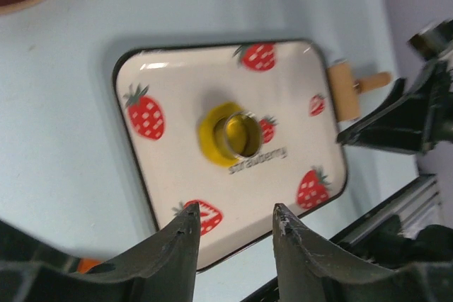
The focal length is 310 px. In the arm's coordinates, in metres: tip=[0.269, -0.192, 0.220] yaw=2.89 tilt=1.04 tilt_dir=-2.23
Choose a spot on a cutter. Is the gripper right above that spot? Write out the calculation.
Cutter: pixel (243, 135)
Where the gripper would land: (124, 196)
Error right in the picture ≈ 0.155 m
Error up in the picture ≈ 0.080 m
Picture right, in the arm's axes = (cos(yaw), sin(yaw)) = (cos(2.89), sin(2.89)) = (-0.969, 0.249)
Picture up, in the arm's axes = (-sin(yaw), cos(yaw)) = (-0.249, -0.969)
Move = error right × picture right + error up × picture up = 0.155 × (-0.969, 0.249) + 0.080 × (-0.249, -0.969) = (-0.170, -0.039) m
New position = tip + move = (0.269, -0.192) + (-0.170, -0.039) = (0.099, -0.231) m
Distance to move = √((-0.170)² + (-0.039)²) = 0.174 m
Lined up (within 0.02 m)? 0.174 ≥ 0.02, so no
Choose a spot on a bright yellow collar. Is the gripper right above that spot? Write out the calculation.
Bright yellow collar: pixel (209, 138)
Where the gripper would land: (124, 196)
Error right in the picture ≈ 0.103 m
Error up in the picture ≈ 0.071 m
Picture right, in the arm's axes = (cos(yaw), sin(yaw)) = (cos(2.89), sin(2.89)) = (-0.969, 0.249)
Picture up, in the arm's axes = (-sin(yaw), cos(yaw)) = (-0.249, -0.969)
Move = error right × picture right + error up × picture up = 0.103 × (-0.969, 0.249) + 0.071 × (-0.249, -0.969) = (-0.117, -0.043) m
New position = tip + move = (0.269, -0.192) + (-0.117, -0.043) = (0.152, -0.235) m
Distance to move = √((-0.117)² + (-0.043)²) = 0.125 m
Lined up (within 0.02 m)? 0.125 ≥ 0.02, so no
